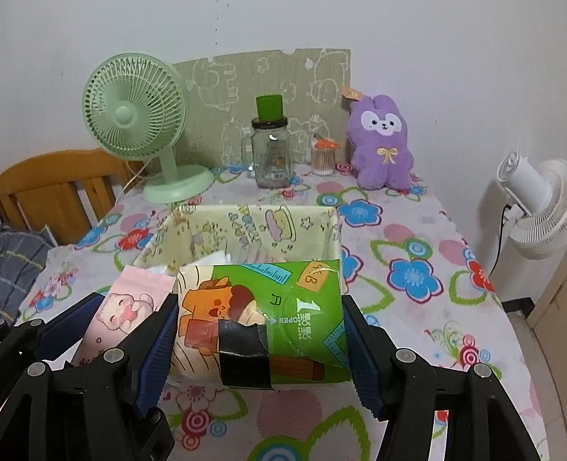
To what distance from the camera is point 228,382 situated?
91 millimetres

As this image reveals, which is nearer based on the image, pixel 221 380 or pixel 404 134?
pixel 221 380

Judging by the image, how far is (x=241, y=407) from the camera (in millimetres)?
220

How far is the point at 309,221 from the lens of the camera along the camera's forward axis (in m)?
0.319

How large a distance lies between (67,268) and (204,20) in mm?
599

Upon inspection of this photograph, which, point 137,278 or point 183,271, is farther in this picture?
point 137,278

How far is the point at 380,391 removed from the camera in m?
0.066

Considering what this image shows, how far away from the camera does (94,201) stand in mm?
744

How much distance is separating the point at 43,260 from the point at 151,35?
0.787 m

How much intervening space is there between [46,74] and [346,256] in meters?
0.956

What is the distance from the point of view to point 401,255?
0.385m

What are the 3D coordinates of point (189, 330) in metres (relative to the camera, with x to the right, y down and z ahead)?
(-0.035, 0.038, 0.096)

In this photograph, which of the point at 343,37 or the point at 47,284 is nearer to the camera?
the point at 47,284

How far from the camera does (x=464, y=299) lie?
0.304 metres

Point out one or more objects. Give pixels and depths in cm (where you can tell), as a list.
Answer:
- white fan (539, 199)
- soft tissue pack (262, 322): 9.8 cm
- flowered tablecloth (412, 281): 34.0 cm

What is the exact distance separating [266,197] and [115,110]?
0.334 metres

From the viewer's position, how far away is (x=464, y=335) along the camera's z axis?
26.1cm

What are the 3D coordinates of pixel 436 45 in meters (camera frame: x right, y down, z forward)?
(0.379, -0.437, 0.488)
